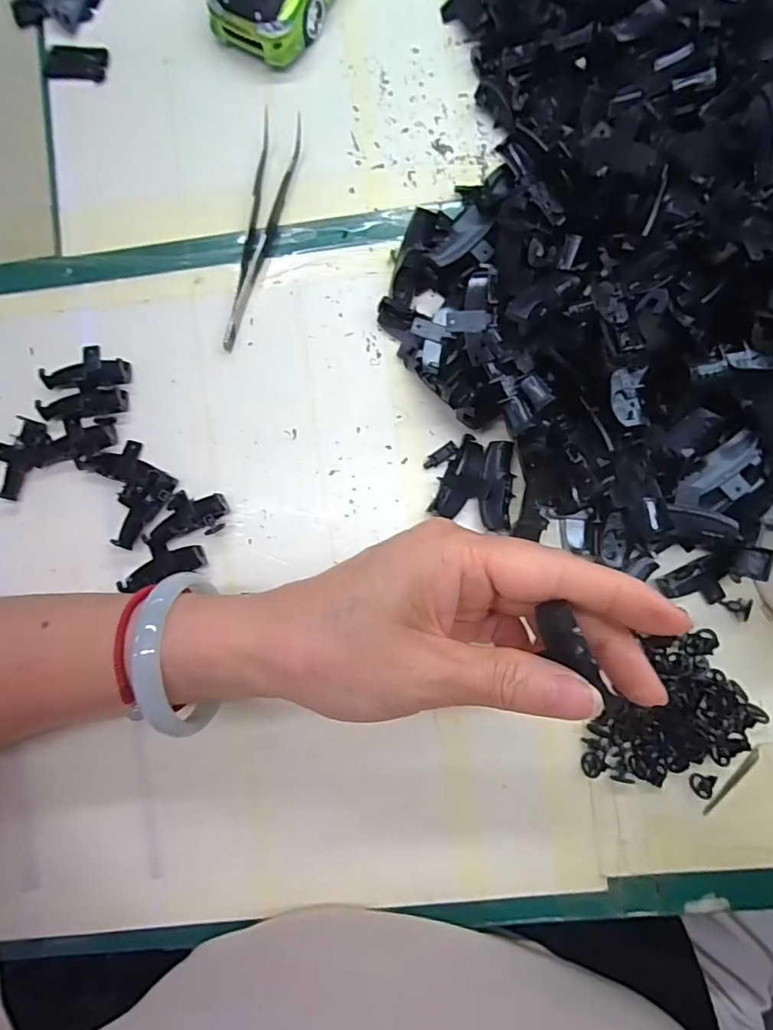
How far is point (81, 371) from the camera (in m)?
0.262
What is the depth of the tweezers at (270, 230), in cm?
26.8
